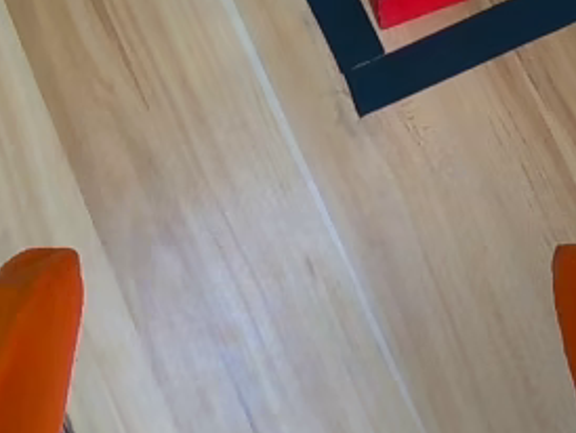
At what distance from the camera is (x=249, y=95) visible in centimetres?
34.5

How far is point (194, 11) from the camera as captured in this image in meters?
0.352

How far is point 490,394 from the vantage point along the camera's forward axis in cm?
32.1

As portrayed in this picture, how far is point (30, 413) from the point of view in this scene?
0.117 metres

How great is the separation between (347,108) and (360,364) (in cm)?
10.4

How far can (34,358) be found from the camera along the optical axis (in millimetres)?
120

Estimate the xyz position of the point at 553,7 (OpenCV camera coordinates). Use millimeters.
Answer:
(107, -84, 333)

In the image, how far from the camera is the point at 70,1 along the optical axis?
14.14 inches

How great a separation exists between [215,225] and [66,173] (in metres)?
0.069

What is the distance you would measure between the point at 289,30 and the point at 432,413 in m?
0.166

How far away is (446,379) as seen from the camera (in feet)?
1.061

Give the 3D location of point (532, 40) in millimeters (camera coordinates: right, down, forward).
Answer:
(99, -71, 333)

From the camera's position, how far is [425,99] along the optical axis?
0.336 m

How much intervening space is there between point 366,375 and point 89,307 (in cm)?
11.8

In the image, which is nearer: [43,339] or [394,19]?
[43,339]

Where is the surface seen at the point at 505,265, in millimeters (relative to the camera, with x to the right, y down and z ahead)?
(86, 20, 325)

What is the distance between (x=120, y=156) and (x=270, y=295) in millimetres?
87

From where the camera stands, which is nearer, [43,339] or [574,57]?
[43,339]

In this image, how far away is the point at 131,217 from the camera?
1.134 feet

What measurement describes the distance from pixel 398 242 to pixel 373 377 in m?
0.054

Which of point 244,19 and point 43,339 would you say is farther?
point 244,19
